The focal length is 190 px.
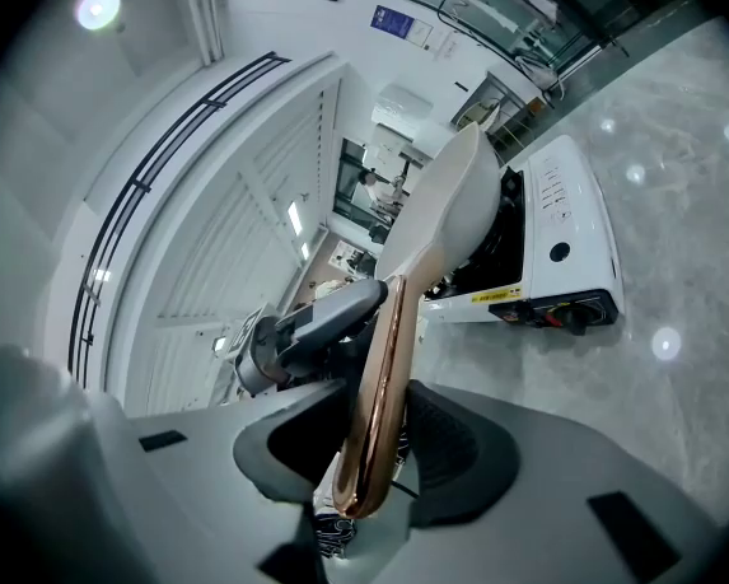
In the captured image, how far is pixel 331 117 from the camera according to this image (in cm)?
236.1

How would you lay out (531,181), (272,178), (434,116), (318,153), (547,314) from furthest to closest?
1. (318,153)
2. (272,178)
3. (434,116)
4. (531,181)
5. (547,314)

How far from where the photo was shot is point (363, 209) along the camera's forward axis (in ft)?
14.009

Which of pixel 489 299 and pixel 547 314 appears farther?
pixel 489 299

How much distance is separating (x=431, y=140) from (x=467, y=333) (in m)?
2.433

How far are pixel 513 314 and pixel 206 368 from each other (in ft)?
13.019

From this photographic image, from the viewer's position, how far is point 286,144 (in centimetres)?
214.8

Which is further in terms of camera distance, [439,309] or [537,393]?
[439,309]

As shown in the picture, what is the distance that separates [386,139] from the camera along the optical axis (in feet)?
6.873

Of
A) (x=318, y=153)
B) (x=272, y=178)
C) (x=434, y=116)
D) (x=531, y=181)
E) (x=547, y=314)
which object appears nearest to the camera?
(x=547, y=314)

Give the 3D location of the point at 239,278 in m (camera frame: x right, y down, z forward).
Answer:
(-2.072, -0.226, 2.920)

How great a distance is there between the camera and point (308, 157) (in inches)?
115.24

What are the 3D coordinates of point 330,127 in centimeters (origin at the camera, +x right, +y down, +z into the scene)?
(-60.6, -268.0, 257.0)

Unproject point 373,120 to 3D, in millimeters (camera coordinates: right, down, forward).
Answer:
(77, -2162, 1936)

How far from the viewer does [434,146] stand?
1.856m

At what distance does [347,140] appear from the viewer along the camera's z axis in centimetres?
290.7

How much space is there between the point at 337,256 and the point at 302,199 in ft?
5.785

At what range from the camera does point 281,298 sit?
441.4 cm

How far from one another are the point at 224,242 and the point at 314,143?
2253mm

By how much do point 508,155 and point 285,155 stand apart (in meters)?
2.820

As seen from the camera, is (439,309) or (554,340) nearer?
(554,340)

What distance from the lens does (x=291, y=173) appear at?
2.779 metres

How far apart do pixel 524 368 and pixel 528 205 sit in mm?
208
